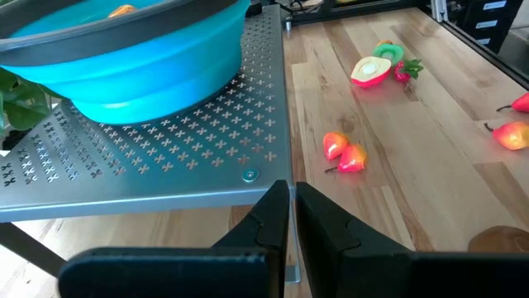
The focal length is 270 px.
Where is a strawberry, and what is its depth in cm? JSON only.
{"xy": [408, 67], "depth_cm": 41.3}
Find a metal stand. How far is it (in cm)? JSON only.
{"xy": [17, 241], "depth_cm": 19.2}
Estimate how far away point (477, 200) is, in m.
0.262
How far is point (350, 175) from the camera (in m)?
0.309
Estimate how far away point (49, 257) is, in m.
0.218
